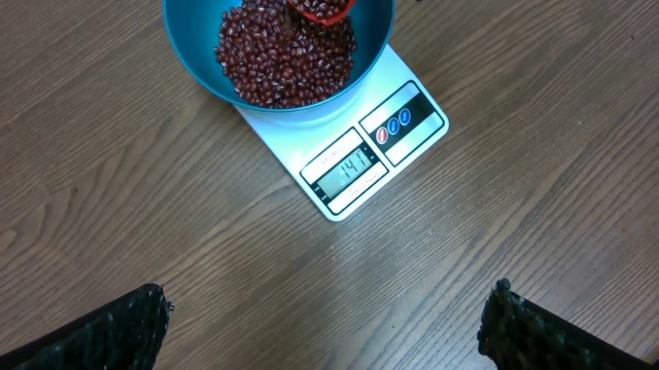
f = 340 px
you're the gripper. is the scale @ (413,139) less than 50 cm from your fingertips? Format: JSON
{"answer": true}
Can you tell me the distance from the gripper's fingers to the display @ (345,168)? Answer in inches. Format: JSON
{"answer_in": 8.9}
